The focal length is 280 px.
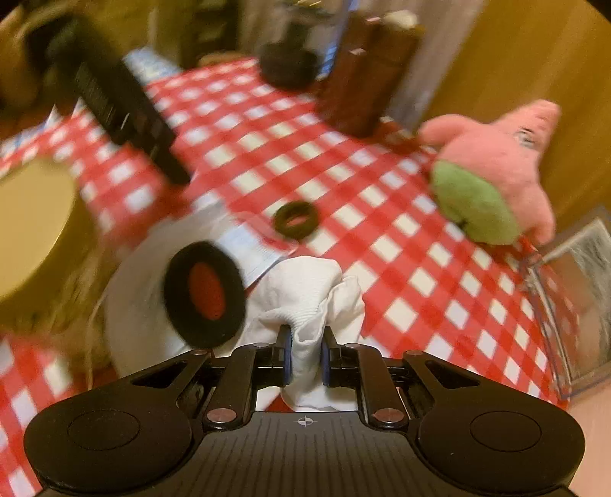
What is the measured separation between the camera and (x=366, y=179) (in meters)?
0.352

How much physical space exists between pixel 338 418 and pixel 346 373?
0.105 ft

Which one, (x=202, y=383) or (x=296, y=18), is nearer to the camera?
(x=202, y=383)

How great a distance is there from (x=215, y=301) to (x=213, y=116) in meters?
0.278

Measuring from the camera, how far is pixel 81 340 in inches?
4.87

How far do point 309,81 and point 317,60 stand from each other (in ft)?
0.139

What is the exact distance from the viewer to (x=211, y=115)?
351 mm

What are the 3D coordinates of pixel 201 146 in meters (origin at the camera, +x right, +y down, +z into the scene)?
(-0.127, -0.145, 0.315)

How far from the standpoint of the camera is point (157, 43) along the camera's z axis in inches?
50.44

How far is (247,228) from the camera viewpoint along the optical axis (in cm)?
27.0

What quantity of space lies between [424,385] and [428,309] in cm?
22.4

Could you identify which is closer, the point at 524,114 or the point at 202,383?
the point at 202,383

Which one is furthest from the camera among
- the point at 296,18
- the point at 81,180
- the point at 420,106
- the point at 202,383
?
the point at 420,106

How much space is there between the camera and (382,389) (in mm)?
66

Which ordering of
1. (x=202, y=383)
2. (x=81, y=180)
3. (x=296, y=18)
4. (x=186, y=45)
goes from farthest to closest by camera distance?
(x=186, y=45) → (x=296, y=18) → (x=81, y=180) → (x=202, y=383)

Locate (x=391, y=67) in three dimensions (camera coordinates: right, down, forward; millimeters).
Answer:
(118, -266, 306)

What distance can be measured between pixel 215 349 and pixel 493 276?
0.344 meters

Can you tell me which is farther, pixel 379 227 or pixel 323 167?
pixel 323 167

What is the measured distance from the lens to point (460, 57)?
0.318m

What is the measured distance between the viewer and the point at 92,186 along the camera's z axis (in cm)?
24.5

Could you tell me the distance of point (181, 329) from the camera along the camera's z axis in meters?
0.196

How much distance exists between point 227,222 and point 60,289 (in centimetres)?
18.3

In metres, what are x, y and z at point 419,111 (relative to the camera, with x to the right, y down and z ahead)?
(0.206, -0.274, 0.432)
